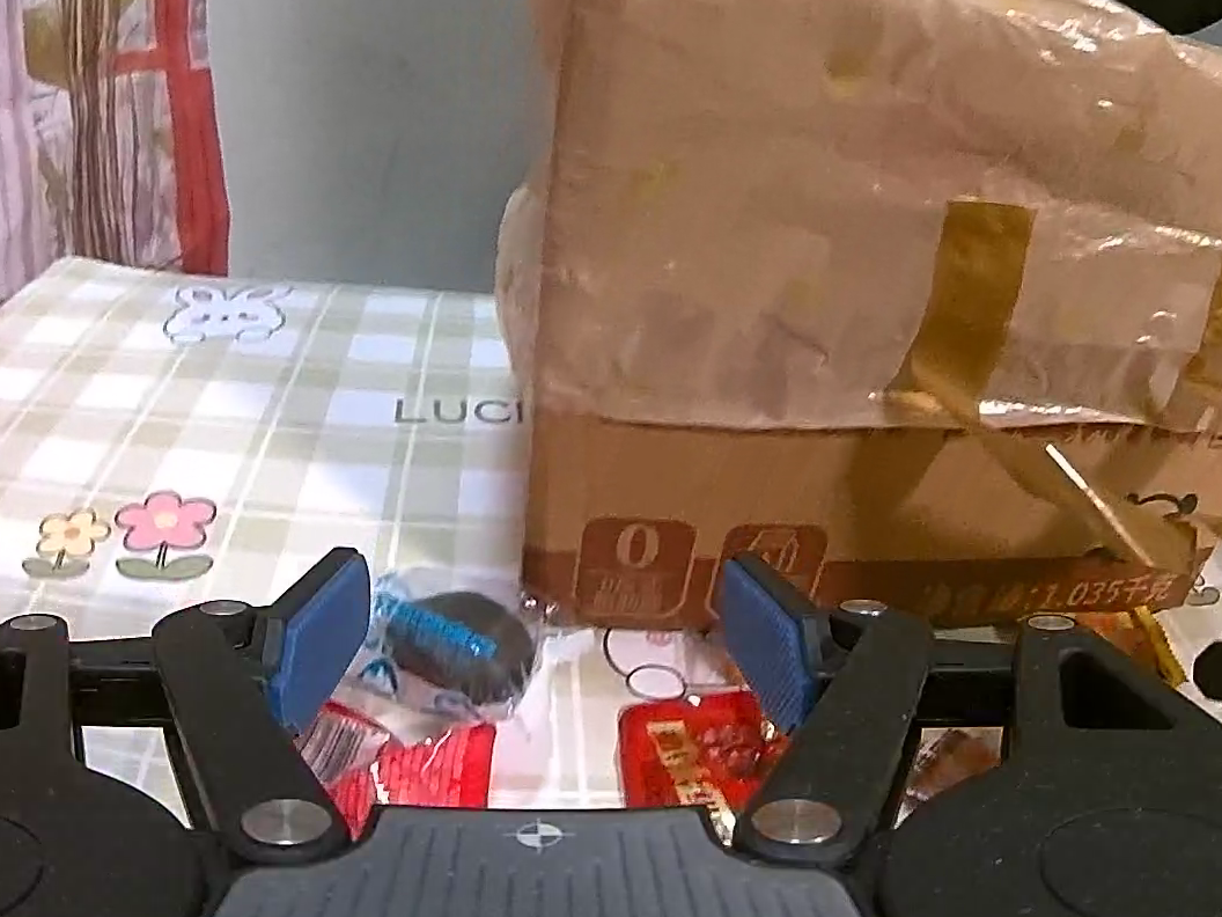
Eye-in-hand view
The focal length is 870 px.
Input: In image coordinates, must the dark round snack move up or down to reach the large taped cardboard box @ [861, 225]?
Output: up
Input: The green checked cloth @ [141, 445] is where the large taped cardboard box @ [861, 225] needs to go. Does it have to move closer to the camera or farther from the camera?
Output: farther
Input: To be placed on the dark round snack, does the green checked cloth @ [141, 445] have to go down or up in the frame?
Output: down
Input: Keeping the large taped cardboard box @ [861, 225] where it is, which way must the green checked cloth @ [141, 445] be moved to reach it, right or left?
Output: right
Input: in this photo, which way does the green checked cloth @ [141, 445] have to slide to end up at the dark round snack: right or left?
Output: right
